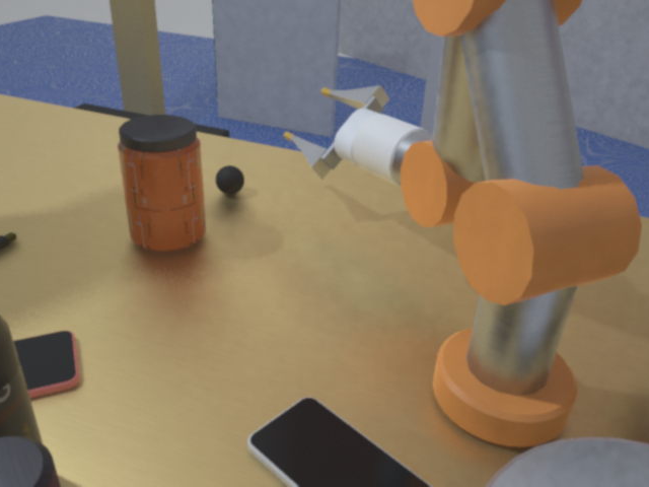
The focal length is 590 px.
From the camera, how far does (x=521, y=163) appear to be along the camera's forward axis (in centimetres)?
40.1

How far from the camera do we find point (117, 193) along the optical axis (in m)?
0.81

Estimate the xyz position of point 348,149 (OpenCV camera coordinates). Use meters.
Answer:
(0.029, -0.112, 0.707)

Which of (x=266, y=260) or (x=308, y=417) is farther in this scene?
(x=266, y=260)

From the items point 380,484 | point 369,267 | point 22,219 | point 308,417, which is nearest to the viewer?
point 380,484

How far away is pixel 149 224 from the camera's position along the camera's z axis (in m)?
0.67

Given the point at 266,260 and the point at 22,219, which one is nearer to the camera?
the point at 266,260

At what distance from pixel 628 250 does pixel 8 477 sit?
0.39m

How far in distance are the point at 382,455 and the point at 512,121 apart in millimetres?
259

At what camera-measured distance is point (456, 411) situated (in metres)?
0.47

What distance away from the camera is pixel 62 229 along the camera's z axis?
0.72 metres

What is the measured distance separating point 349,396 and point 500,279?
176 millimetres

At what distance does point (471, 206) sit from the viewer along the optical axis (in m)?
0.43

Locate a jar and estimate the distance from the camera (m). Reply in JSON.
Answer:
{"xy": [162, 182], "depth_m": 0.642}

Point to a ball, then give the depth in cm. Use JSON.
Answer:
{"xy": [229, 180], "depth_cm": 80.1}

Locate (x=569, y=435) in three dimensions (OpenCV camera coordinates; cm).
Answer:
(19.8, 15.6, 48.0)

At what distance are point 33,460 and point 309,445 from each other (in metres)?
0.22

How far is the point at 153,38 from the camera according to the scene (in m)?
2.69

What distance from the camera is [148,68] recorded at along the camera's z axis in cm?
270.2
